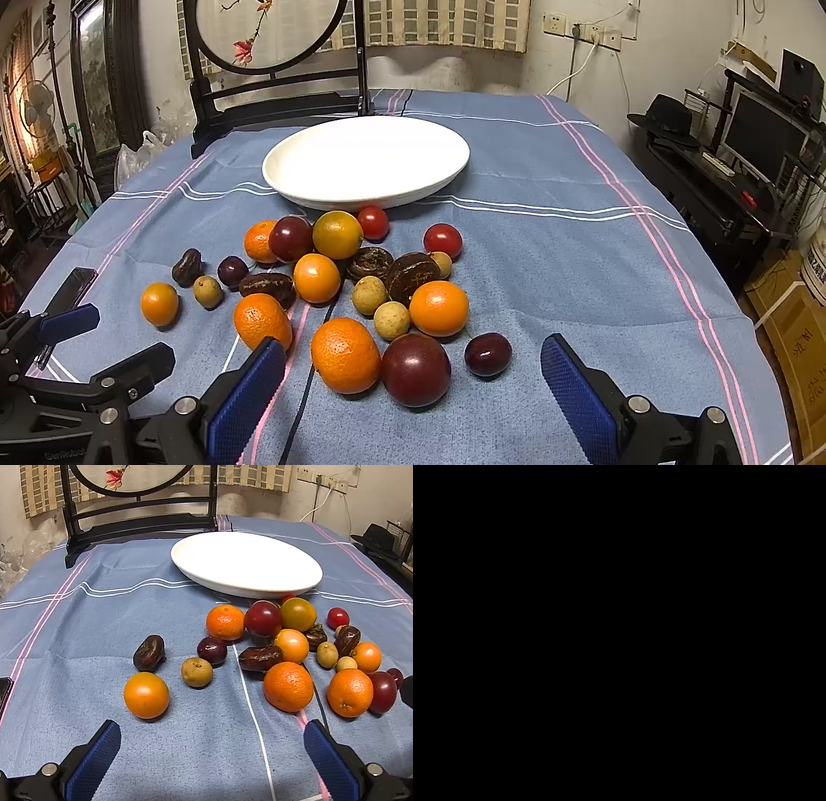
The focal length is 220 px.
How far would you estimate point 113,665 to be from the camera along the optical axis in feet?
0.701

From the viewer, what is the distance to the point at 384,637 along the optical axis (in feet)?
0.859

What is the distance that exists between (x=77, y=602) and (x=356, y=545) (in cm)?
151.6

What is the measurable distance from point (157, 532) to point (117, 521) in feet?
0.382

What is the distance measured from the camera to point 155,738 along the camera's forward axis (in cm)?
16.0

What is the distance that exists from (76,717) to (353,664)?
0.278 metres

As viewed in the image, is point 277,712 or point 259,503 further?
point 259,503

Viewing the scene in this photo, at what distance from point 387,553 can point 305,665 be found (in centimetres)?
121.6

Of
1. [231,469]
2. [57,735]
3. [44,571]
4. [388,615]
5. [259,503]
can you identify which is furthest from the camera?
[259,503]

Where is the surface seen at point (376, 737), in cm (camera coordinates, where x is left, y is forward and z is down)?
(-16.2, 15.0, 9.4)

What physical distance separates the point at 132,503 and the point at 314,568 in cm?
40.8

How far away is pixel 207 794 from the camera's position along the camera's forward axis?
12.6cm

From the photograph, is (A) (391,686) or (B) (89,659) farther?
(B) (89,659)

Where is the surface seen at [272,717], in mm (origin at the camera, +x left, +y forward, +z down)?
(-55, 173, 70)

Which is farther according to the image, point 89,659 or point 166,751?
point 89,659

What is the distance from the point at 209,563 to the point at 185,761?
31.9 centimetres

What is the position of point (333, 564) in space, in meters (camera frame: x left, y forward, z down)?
(-0.292, 0.447, -0.168)

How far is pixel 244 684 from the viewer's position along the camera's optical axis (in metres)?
0.201

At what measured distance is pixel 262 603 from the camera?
22.0 cm

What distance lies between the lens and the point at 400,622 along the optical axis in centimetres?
29.3

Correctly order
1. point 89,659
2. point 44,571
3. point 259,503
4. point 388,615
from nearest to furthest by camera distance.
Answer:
point 89,659
point 388,615
point 44,571
point 259,503

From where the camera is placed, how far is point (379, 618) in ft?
0.983

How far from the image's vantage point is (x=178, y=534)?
0.538 m
